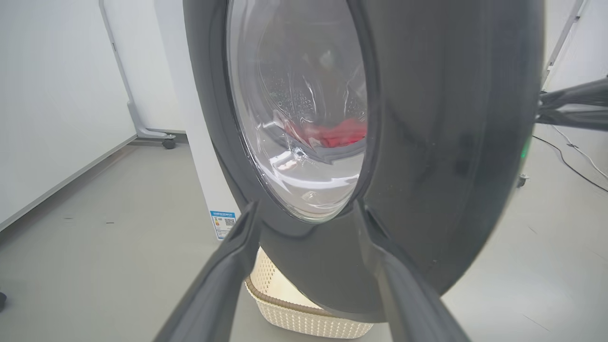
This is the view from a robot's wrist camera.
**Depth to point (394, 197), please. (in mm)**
123 millimetres or so.

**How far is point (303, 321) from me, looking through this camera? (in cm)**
38.0 centimetres, roughly.

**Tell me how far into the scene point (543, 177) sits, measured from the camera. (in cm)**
Roughly 96.2 centimetres.

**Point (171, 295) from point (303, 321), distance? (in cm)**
Estimated: 35.0 centimetres.

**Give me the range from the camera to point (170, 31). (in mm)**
I'd say 368 millimetres.

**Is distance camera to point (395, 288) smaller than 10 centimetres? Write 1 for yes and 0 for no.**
1

